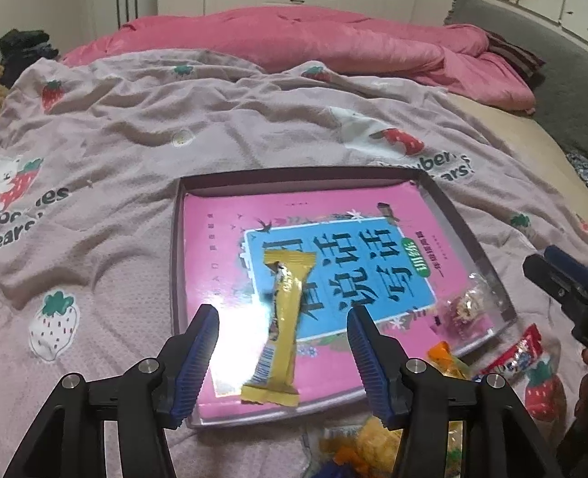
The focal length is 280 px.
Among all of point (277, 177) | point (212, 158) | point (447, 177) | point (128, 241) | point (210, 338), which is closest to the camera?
point (210, 338)

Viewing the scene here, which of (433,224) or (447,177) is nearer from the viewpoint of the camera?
(433,224)

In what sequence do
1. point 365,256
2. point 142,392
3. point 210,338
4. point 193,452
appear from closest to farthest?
point 142,392
point 210,338
point 193,452
point 365,256

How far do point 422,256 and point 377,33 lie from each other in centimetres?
76.8

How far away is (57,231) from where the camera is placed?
0.207m

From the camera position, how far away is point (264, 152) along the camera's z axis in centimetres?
34.5

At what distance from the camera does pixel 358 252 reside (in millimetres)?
268

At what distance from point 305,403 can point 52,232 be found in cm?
28.0

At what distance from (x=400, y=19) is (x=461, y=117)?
254.9 centimetres

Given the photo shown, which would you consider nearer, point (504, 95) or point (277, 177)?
point (277, 177)

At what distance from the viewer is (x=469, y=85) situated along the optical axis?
78.4 centimetres

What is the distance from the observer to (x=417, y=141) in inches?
14.69

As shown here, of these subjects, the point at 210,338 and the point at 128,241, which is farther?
the point at 128,241

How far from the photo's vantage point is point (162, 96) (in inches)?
14.87

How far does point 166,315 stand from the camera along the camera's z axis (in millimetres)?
201

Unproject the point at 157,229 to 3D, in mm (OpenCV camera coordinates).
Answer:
(-130, -9, 246)

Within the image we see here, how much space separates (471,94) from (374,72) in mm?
442

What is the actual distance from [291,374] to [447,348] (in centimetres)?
10.8

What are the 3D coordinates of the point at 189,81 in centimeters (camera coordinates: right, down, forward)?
(-17.8, -27.1, 40.7)

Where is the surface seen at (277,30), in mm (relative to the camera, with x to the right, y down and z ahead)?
(-37, -526, 570)

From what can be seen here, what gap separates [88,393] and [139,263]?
18.3cm

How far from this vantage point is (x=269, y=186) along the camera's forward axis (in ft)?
0.980

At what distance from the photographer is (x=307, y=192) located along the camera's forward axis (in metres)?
0.312
